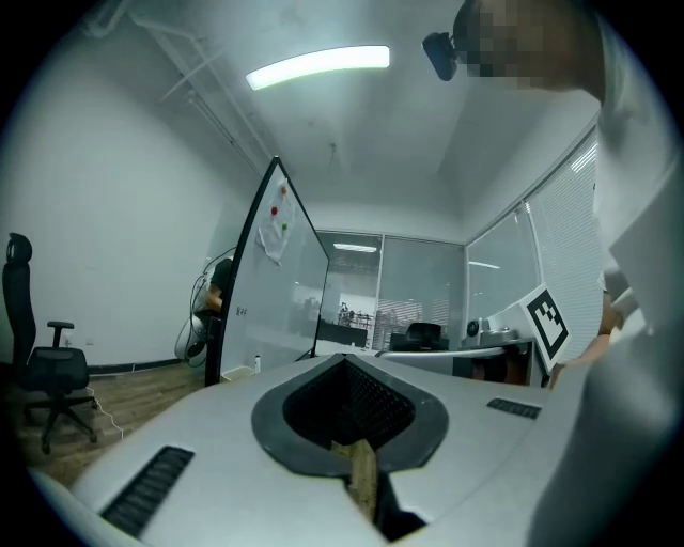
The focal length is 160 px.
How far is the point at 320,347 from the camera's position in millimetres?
2018

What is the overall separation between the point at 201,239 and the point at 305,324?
1.989 meters

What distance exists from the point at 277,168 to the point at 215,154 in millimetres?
2382

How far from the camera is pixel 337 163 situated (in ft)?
8.376

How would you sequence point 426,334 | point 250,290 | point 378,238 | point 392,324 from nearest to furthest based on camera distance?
point 250,290, point 426,334, point 392,324, point 378,238

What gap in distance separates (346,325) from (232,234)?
233.6 centimetres

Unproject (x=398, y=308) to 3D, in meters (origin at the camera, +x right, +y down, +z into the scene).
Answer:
(0.759, 0.433, 2.052)

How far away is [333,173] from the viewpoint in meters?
2.666

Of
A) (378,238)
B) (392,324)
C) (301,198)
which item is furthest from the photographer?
(301,198)

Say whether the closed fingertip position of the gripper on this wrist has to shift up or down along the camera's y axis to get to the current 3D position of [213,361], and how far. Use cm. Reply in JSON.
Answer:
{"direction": "down", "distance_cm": 17.7}

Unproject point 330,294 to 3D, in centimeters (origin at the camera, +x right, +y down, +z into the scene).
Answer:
(-14.1, 26.0, 223.0)

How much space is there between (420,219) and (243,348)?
2.580 meters

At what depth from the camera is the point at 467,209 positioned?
1.978 meters

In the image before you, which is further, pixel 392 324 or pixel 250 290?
pixel 392 324

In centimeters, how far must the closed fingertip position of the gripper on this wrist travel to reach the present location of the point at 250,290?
48.3

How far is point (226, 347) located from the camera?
1.258ft

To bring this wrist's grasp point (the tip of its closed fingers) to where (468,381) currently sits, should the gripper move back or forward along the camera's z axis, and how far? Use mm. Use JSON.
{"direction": "back", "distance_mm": 57}

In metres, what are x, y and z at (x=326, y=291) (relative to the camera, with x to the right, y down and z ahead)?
(-0.203, 0.218, 2.252)

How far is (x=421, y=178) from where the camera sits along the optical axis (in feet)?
7.750

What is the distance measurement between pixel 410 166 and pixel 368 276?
80.54 inches

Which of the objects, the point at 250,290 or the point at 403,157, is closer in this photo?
the point at 250,290

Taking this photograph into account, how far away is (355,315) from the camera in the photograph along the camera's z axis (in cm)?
211.3

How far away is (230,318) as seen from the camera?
402mm

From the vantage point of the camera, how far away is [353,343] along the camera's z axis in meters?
2.033

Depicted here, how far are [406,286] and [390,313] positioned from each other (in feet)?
1.387

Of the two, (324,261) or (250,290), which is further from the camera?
(324,261)

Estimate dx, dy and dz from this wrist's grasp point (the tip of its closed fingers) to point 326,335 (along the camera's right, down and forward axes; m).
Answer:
(-0.204, 0.769, 2.002)
